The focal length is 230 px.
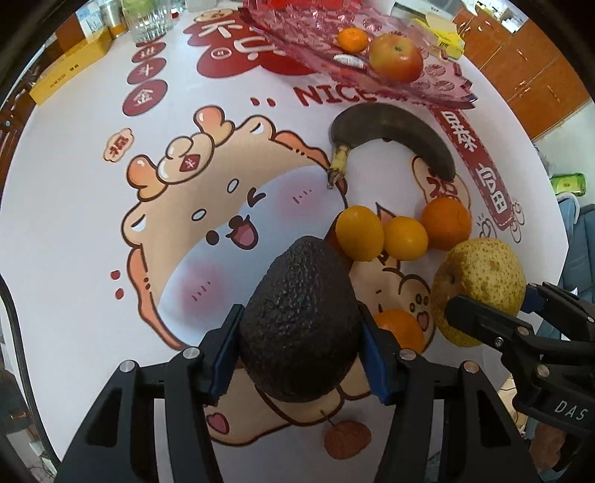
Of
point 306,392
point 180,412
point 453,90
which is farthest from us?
point 453,90

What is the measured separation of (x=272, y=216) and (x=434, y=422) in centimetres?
24.2

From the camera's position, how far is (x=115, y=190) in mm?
140

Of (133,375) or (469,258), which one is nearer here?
(133,375)

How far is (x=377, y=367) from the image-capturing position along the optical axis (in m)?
0.075

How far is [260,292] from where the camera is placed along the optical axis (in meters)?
0.096

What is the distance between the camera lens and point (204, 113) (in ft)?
0.542

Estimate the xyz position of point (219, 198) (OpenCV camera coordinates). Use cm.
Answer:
(-5.4, -3.8, 15.3)

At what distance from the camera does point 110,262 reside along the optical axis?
0.426ft

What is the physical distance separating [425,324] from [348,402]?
0.087 m

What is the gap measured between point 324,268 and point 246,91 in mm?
188

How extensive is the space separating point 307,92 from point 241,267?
7.09 inches

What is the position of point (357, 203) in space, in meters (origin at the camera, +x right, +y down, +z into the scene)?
(0.047, -0.037, 0.169)

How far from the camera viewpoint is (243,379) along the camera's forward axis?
0.431 ft

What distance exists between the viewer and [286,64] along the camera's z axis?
0.194 m

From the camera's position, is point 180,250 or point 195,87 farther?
point 195,87

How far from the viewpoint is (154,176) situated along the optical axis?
14.8 centimetres
